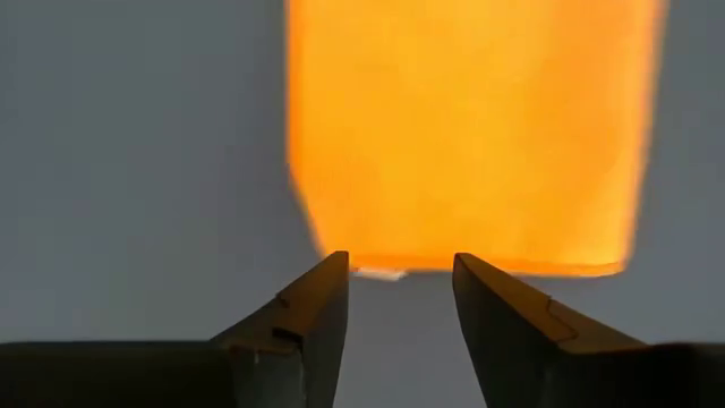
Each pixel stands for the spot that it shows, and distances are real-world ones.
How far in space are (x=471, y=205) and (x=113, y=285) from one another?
0.570 feet

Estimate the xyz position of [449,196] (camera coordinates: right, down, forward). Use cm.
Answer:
(3.8, -0.4, 16.1)

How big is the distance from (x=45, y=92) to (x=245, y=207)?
11.0cm

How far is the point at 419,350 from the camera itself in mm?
170

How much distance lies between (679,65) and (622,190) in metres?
0.062

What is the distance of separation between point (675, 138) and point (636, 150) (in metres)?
0.022

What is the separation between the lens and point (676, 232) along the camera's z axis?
0.165 meters

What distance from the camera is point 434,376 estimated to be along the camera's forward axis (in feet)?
0.560

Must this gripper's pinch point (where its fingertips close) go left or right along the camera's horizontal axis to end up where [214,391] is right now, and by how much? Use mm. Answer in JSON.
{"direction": "left", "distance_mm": 25}

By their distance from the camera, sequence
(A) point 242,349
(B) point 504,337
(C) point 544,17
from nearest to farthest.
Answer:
(A) point 242,349 → (B) point 504,337 → (C) point 544,17

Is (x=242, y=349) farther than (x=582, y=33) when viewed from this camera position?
No

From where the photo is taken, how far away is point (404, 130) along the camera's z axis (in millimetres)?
159

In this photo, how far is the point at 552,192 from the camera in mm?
161

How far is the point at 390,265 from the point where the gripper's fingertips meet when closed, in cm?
5.7

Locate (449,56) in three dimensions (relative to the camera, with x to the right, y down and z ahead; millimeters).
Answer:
(37, -64, 156)

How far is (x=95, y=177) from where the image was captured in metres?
0.174

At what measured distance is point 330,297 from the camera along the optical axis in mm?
75

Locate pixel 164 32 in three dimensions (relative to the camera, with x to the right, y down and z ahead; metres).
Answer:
(-0.092, -0.080, 0.168)

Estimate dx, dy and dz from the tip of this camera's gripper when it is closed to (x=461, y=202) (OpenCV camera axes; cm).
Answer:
(3.3, -2.0, 5.2)

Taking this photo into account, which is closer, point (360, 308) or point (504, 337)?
point (504, 337)

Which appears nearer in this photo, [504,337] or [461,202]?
[504,337]

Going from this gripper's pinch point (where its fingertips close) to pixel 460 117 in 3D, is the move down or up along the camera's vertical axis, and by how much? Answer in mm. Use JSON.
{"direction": "up", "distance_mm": 57}

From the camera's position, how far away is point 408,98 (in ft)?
0.518

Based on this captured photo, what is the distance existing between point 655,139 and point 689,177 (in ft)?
0.077

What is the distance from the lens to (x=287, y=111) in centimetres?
16.8

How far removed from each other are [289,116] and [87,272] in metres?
0.124

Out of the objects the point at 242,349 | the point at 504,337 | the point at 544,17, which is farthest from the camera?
the point at 544,17
